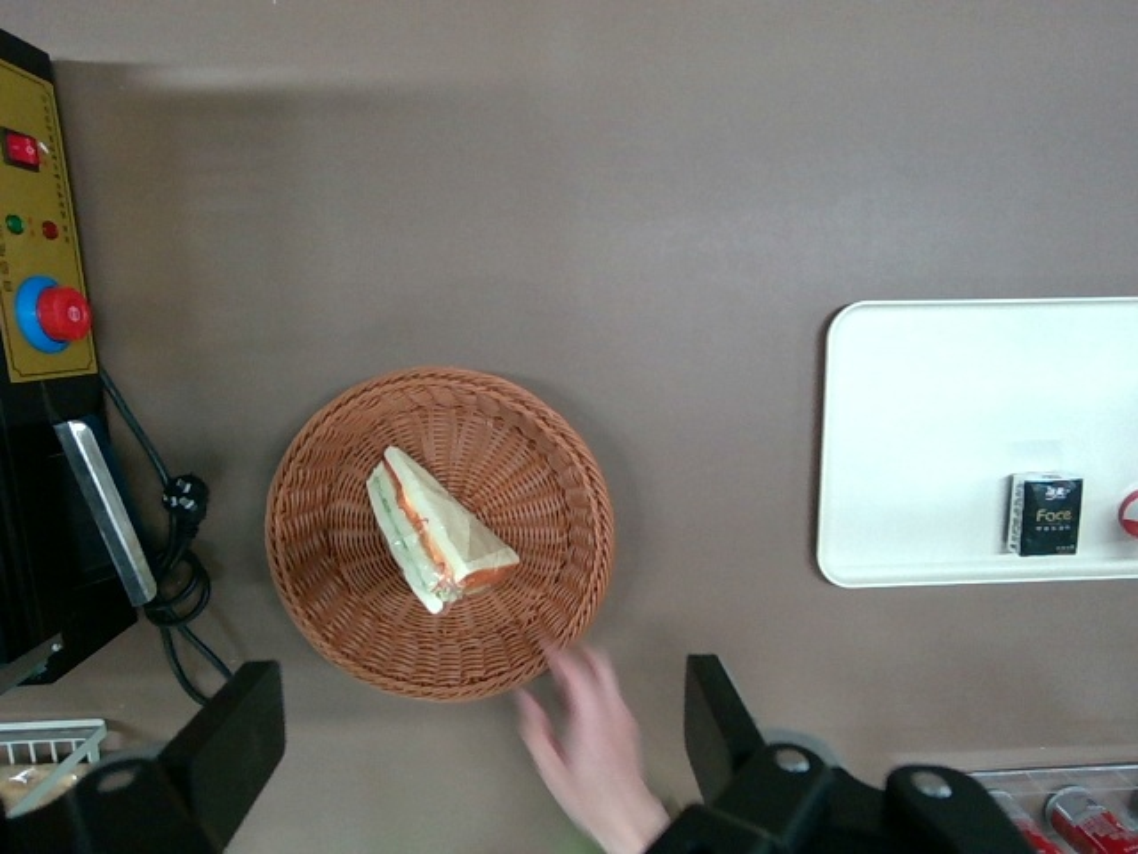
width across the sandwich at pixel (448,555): 71 mm
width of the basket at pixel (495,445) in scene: 292 mm
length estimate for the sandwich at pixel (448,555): 136 mm
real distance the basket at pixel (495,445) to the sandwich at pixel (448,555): 128 mm
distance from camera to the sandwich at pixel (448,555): 518 mm
